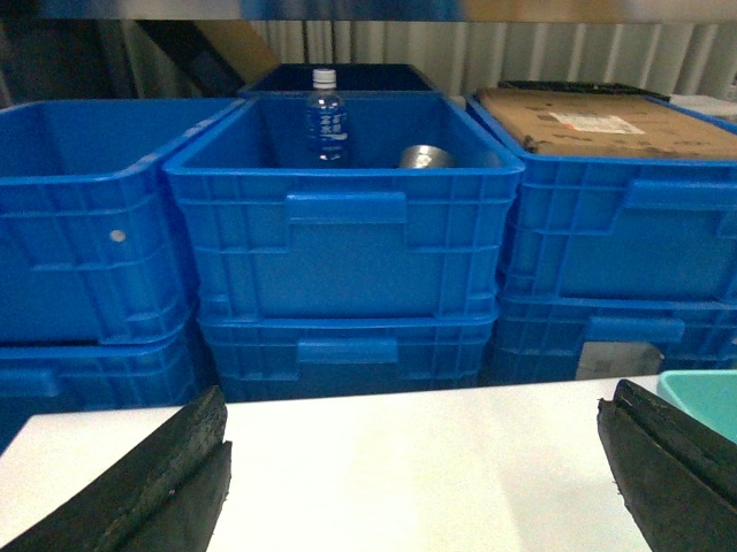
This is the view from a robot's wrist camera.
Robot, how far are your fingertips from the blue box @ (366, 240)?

Roughly 33.7 centimeters

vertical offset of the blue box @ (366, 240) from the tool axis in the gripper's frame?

11.2 centimeters down

